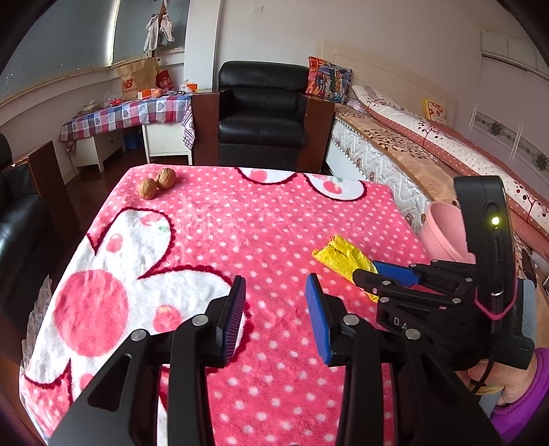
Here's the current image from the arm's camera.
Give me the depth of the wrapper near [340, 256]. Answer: about 20.1 cm
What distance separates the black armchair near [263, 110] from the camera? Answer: about 148.6 cm
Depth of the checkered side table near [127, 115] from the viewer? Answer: about 106.1 cm
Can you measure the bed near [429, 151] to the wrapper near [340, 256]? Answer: about 91.6 cm
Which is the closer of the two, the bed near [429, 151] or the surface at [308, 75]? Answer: the bed near [429, 151]
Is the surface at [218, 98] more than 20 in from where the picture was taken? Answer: yes
